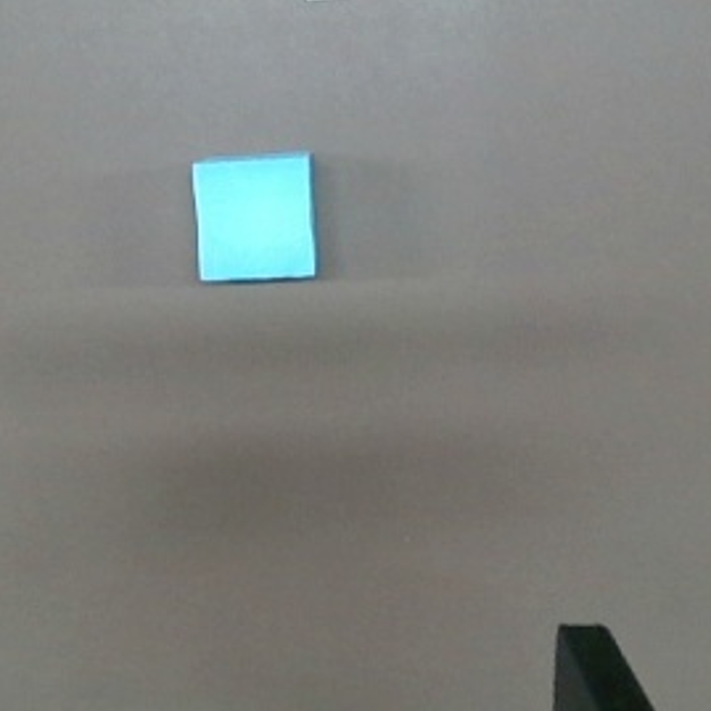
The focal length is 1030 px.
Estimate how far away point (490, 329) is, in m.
0.586
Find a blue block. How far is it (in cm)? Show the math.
Pixel: (257, 215)
Edge pixels: (251, 155), (259, 282)
Apparent span = sqrt((259 - 251)^2 + (282 - 155)^2) = 127 px
Real span: about 6.7 cm
Depth = focal length * real span / apparent span = 1030 * 6.7 / 127 = 54.3 cm
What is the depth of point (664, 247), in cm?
57.7
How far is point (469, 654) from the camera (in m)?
0.617
